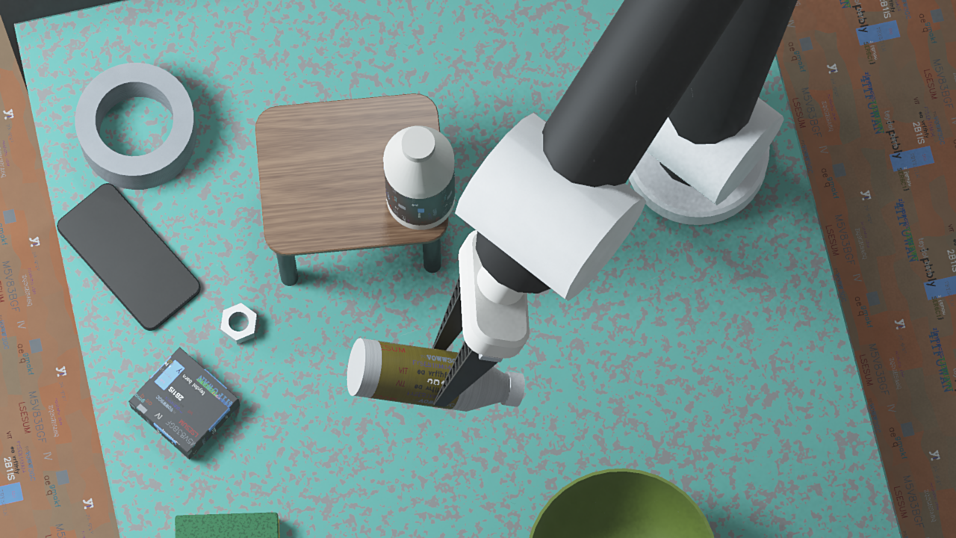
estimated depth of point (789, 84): 463 cm.
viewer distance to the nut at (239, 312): 380 cm.
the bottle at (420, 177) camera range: 357 cm.
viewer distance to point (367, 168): 371 cm.
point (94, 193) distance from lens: 383 cm.
